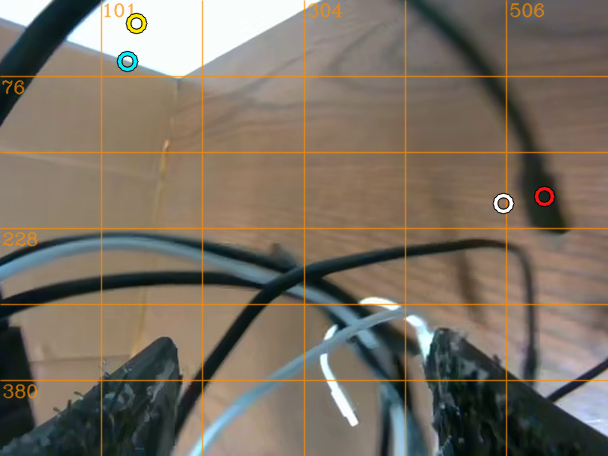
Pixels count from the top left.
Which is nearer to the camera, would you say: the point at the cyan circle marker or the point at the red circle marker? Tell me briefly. The point at the red circle marker is the nearer one.
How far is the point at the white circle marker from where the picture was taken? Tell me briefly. Its depth is about 29.9 centimetres.
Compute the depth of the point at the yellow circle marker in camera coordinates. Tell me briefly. It's about 63.0 centimetres away.
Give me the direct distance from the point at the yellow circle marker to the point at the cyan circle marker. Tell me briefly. 18.4 centimetres
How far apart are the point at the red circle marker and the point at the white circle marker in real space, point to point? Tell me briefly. Estimated: 2.7 centimetres.
